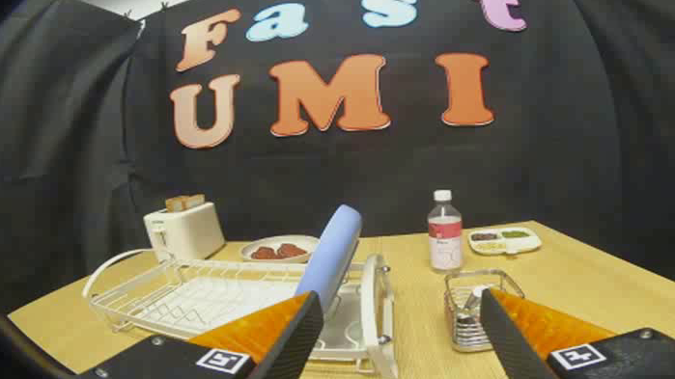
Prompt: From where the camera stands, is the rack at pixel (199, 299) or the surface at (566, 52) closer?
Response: the rack at pixel (199, 299)

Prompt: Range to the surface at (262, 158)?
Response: approximately 88.2 centimetres

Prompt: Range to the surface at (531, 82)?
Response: approximately 73.1 centimetres

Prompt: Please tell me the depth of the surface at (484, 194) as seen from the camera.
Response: approximately 79.3 centimetres

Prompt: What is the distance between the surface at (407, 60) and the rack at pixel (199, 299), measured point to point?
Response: approximately 81.5 centimetres

